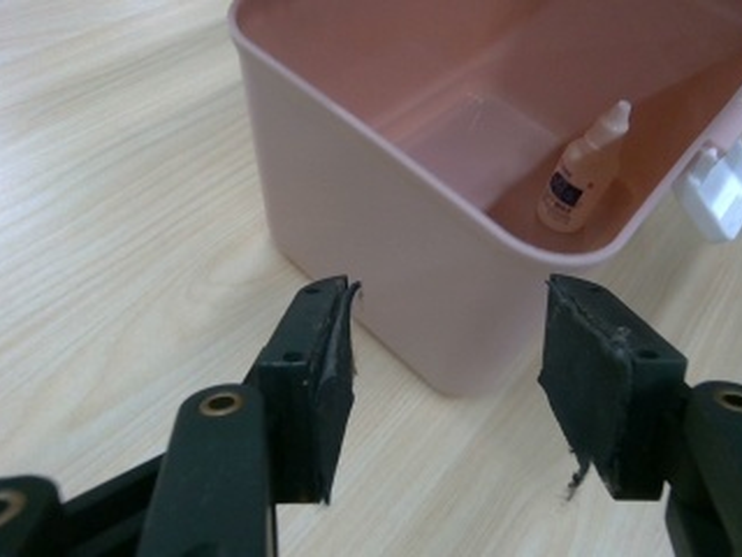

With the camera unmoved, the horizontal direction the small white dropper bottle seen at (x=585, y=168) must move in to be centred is left.
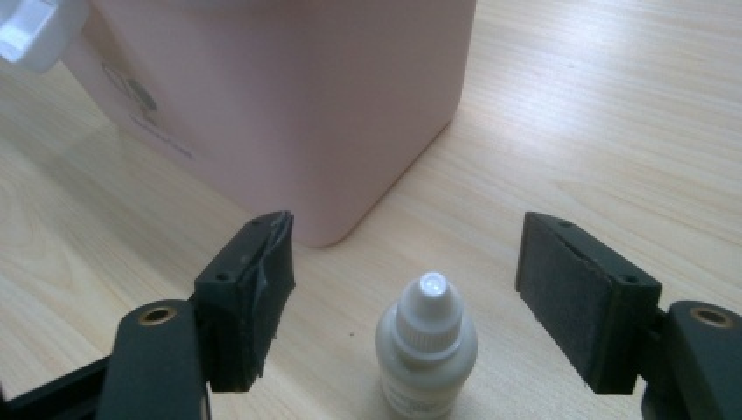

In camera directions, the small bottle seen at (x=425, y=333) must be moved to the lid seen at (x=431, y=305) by 0.0 cm right, 0.9 cm up and 0.7 cm back.
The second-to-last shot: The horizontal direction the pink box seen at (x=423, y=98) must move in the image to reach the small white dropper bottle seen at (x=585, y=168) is right.
